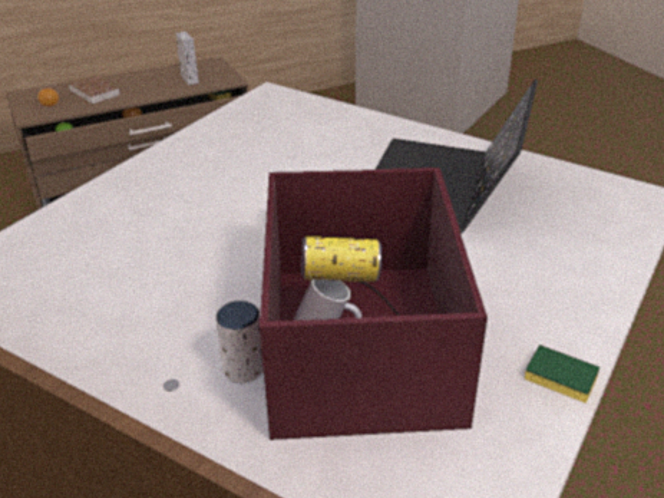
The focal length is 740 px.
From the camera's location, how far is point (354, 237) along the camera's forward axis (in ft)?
4.465

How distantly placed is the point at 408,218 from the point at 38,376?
27.52 inches

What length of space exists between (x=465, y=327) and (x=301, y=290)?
1.482ft

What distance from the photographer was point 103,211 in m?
1.593

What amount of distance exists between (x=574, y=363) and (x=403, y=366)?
1.077 ft

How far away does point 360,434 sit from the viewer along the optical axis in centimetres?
109.2

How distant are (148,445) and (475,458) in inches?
19.23

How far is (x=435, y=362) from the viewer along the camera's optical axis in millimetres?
1013

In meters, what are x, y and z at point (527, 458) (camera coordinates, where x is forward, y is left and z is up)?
(1.052, -0.280, -0.301)

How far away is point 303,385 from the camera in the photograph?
1027mm

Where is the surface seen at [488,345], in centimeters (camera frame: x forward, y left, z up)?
(124.3, -26.6, -16.3)

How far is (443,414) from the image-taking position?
1.075m

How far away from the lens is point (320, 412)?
106.0cm

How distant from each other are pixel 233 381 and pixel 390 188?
0.426m

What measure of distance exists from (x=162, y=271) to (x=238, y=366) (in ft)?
1.138

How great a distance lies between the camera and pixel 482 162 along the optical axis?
1723 mm

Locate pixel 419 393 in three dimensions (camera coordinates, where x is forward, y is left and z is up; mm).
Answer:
(1048, -125, -206)

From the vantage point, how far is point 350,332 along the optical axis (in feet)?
3.193
